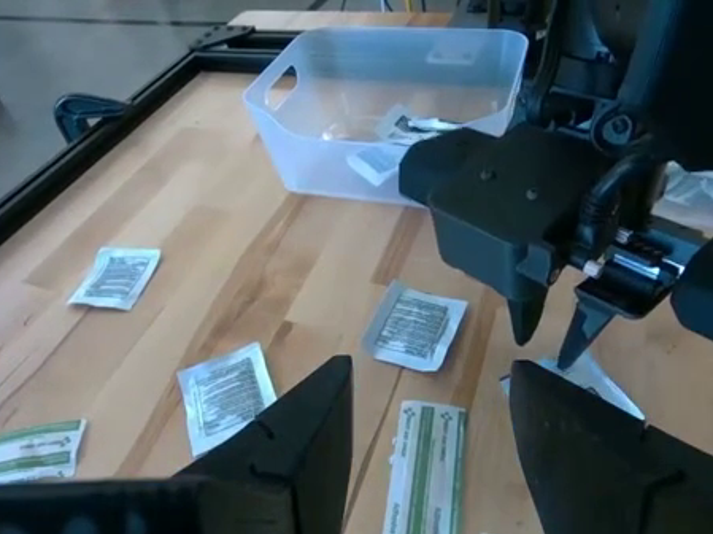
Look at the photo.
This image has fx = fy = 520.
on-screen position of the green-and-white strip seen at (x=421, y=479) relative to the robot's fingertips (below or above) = below
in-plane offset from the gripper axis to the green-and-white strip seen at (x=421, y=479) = 0.2 in to the right, 4.7 in down
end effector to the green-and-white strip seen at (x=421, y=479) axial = 4.3 in
